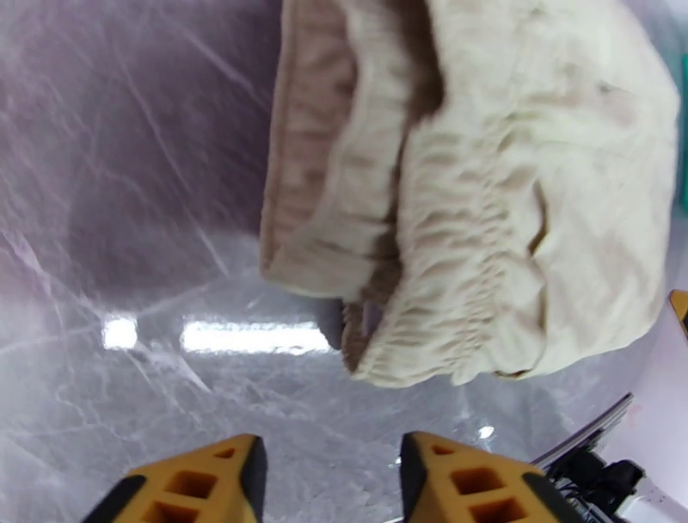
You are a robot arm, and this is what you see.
what sideways move puts the gripper in line with the cream garment @ 533,202?
=> Right by 7.5cm.
How far is the cream garment @ 533,202 beyond where the jaws currently end, along the gripper axis?
=> 6.2cm.
What vertical jog, in the gripper frame, puts the fingertips in line with the cream garment @ 533,202?
=> Up by 5.1cm.
